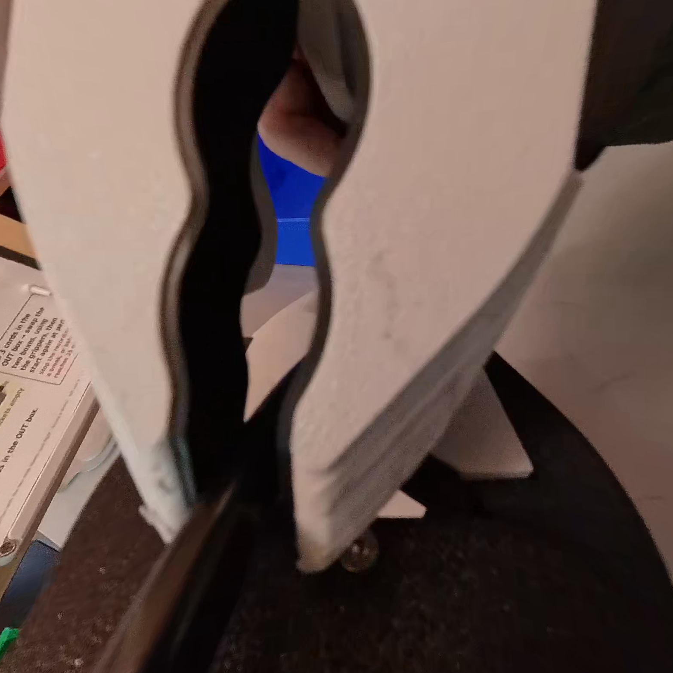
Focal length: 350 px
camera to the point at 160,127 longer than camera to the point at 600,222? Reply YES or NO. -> NO
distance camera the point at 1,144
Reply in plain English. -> It's roughly 53.1 inches from the lens.
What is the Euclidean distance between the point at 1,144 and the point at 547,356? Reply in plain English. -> About 76.2 inches.
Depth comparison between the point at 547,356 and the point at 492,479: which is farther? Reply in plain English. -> The point at 547,356 is further.
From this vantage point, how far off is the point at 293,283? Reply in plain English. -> About 17.6 inches from the camera.
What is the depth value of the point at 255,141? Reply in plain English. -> It's 2.7 inches away.
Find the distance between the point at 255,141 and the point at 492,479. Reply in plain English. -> It comes to 3.1 inches.
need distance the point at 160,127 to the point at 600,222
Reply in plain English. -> 14.7 inches
